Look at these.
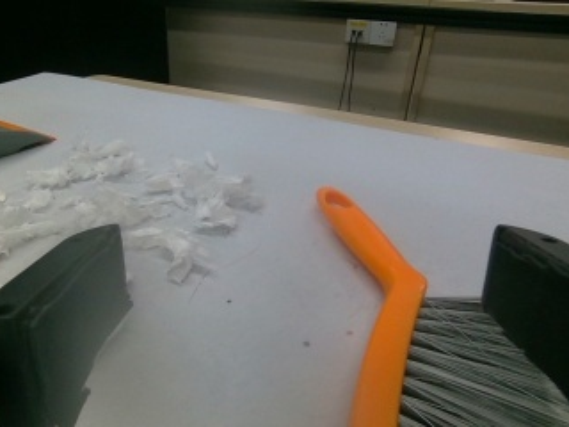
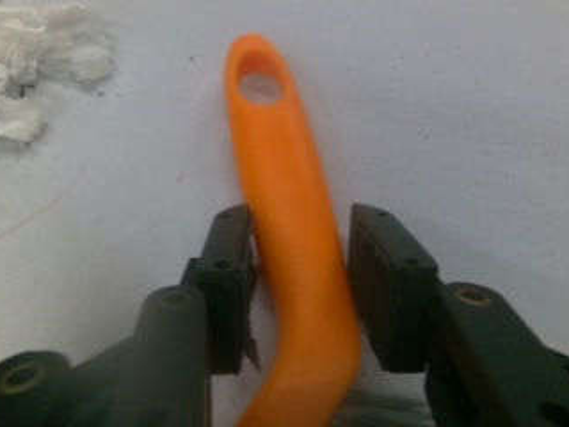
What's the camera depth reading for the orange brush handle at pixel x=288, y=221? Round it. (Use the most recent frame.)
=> 9 centimetres
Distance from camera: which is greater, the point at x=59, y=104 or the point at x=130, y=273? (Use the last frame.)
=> the point at x=59, y=104
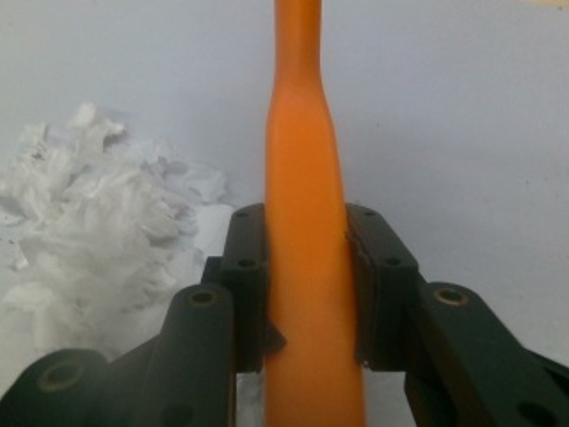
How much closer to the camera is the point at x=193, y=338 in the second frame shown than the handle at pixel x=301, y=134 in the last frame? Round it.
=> 4 centimetres
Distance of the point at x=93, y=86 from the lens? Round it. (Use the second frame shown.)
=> 14 centimetres
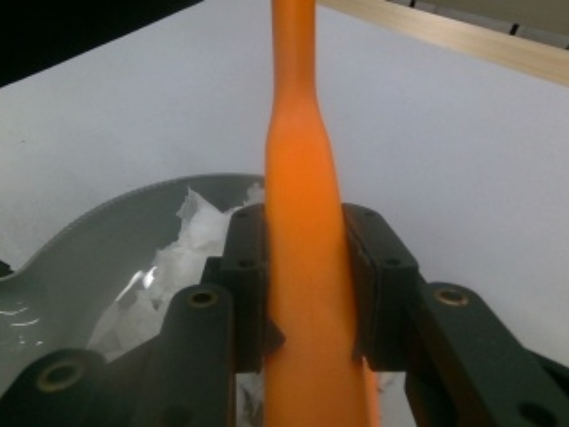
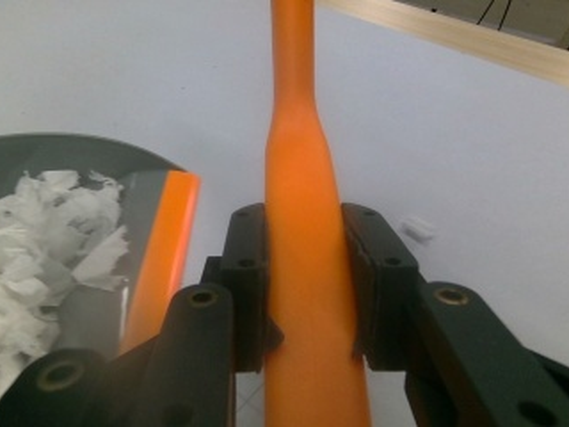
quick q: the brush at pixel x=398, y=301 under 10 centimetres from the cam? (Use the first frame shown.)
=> no
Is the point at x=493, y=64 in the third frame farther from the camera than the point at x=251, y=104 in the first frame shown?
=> no
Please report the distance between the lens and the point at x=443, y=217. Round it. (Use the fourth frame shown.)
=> 22 centimetres
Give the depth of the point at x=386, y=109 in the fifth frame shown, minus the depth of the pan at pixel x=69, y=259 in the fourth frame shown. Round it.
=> 8 centimetres
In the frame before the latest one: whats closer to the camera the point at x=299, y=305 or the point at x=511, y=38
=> the point at x=299, y=305
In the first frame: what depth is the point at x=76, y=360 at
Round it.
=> 7 centimetres
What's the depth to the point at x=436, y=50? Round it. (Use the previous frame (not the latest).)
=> 34 centimetres
